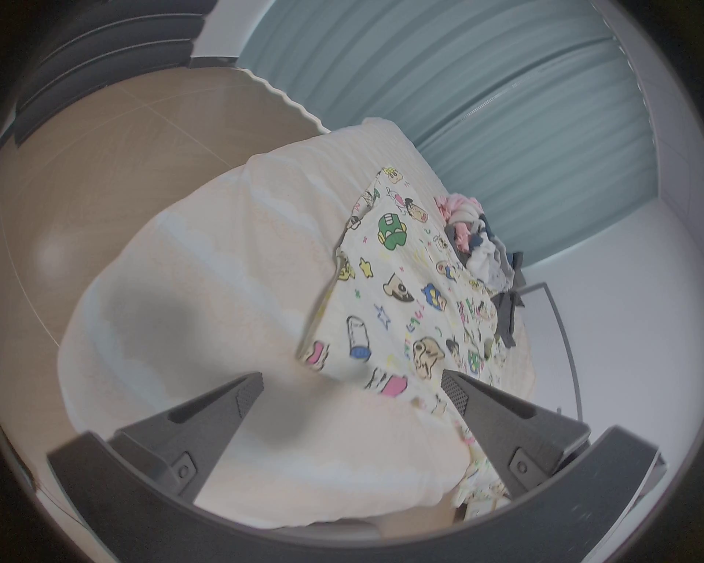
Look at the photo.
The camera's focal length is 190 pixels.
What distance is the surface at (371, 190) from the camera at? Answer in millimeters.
approx. 293 mm
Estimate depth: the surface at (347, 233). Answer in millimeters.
approx. 188 mm
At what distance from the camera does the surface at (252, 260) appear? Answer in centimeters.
approx. 11.8 cm
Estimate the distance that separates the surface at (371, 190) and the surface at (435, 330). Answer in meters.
approx. 0.233 m
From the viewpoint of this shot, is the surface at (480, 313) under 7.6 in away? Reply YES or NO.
NO
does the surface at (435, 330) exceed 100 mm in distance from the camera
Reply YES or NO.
YES
